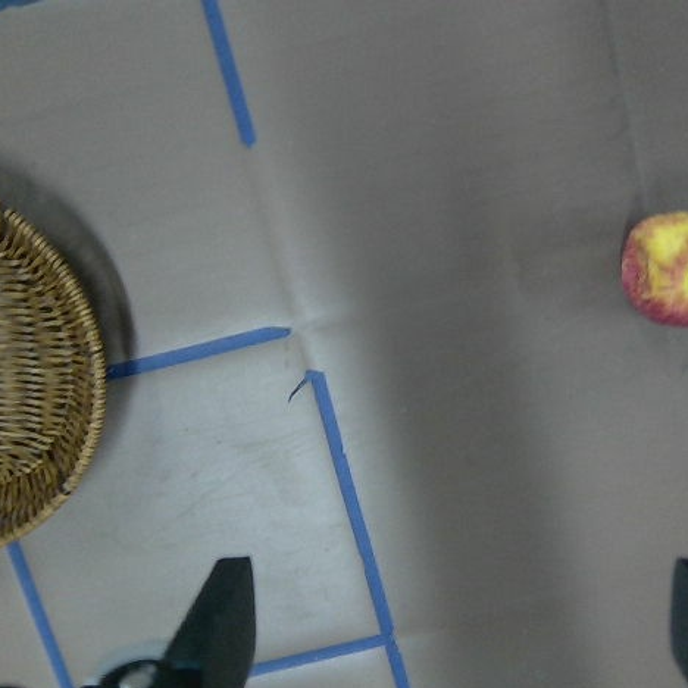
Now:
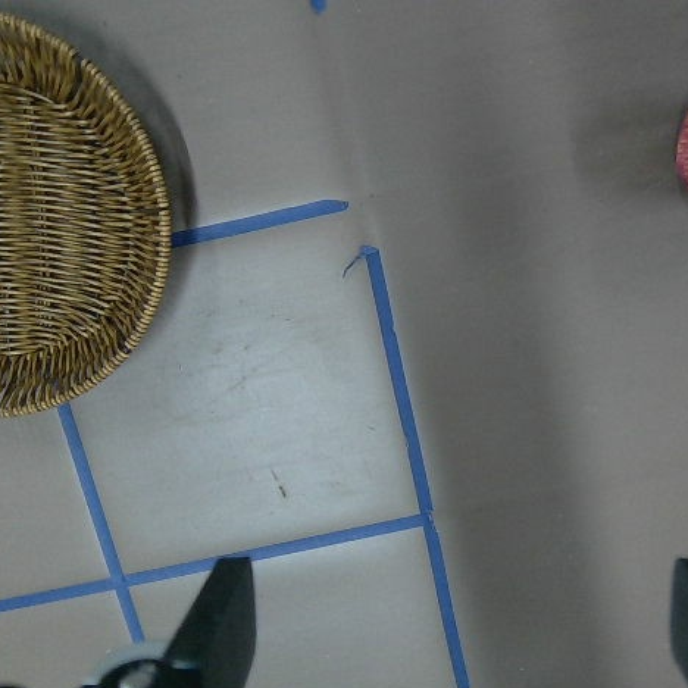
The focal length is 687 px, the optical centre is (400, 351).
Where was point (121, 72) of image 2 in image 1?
[51, 212]
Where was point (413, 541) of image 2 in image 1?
[376, 661]
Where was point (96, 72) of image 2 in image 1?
[20, 222]
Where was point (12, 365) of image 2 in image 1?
out of view
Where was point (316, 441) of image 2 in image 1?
[269, 565]
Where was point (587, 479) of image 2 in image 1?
[548, 593]
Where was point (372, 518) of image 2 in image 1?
[330, 638]
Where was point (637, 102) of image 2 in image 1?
[580, 220]
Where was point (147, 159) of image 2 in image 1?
[79, 303]
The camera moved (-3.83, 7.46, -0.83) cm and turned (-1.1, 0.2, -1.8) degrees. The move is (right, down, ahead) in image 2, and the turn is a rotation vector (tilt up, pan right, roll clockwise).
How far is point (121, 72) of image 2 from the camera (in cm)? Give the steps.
Same point in image 1: (51, 212)
Lens distortion: small
Without the rotation = (51, 212) rotated by (1.1, -0.2, 1.8) degrees = (51, 187)
Parallax in y = 187 - 72 = 115 px
Pixels from centre = 187 - 351 = -164 px
Depth = (focal length × move down - pixels from centre × move ahead) / parallax = (687 × 7.46 - (-164) × (-0.83)) / 115 = (5125.02 - 136.12) / 115 = 4988.9 / 115 = 43.4 cm
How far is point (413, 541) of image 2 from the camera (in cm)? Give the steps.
Same point in image 1: (376, 661)
Lens distortion: small
Without the rotation = (376, 661) rotated by (1.1, -0.2, 1.8) degrees = (364, 644)
Parallax in y = 644 - 541 = 103 px
Pixels from centre = 644 - 351 = 293 px
Depth = (focal length × move down - pixels from centre × move ahead) / parallax = (687 × 7.46 - 293 × (-0.83)) / 103 = (5125.02 - (-243.19)) / 103 = 5368.21 / 103 = 52.1 cm
